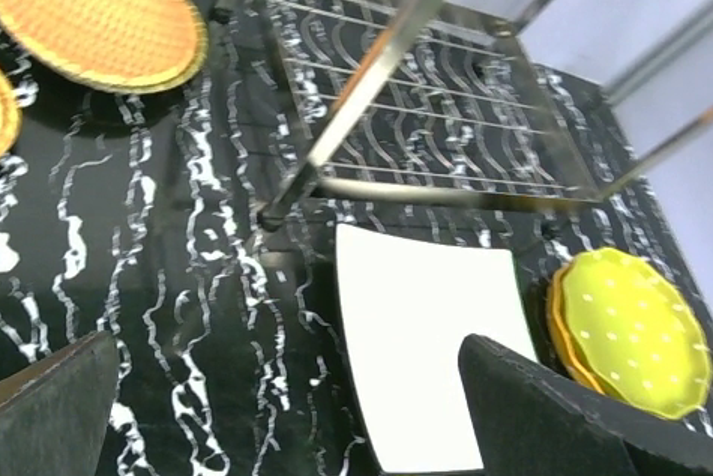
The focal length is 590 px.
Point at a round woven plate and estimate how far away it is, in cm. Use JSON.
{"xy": [93, 11], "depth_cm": 52.2}
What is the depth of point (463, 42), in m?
0.786
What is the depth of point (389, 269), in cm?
52.0
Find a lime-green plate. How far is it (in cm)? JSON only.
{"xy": [637, 334], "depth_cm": 64.2}
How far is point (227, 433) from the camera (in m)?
0.421
